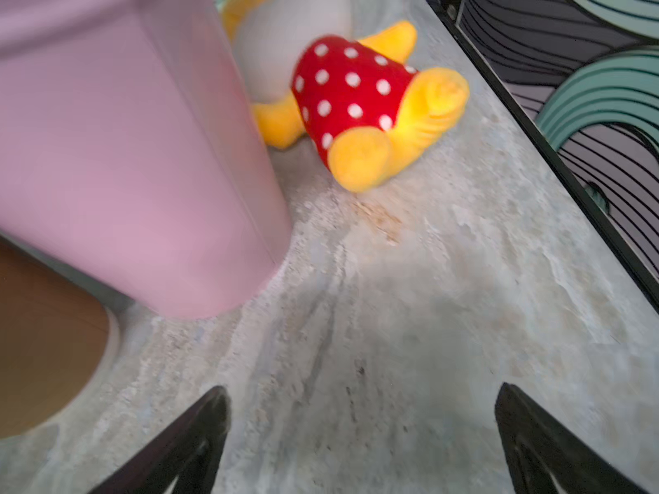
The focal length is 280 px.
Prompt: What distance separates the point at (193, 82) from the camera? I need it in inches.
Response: 3.3 inches

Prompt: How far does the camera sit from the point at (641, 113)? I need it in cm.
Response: 19.5 centimetres

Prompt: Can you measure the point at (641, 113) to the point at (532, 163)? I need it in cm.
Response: 9.6 centimetres

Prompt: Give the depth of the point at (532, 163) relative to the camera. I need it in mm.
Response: 207 millimetres

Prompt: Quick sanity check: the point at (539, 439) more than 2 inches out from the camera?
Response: yes

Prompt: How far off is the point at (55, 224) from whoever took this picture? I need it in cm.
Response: 9.1 centimetres

